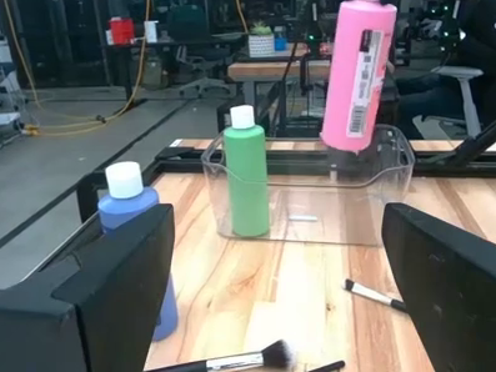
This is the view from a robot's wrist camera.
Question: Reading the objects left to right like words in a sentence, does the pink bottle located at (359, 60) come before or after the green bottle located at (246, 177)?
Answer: after

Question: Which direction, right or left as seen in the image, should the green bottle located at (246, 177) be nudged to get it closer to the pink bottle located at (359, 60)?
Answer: right

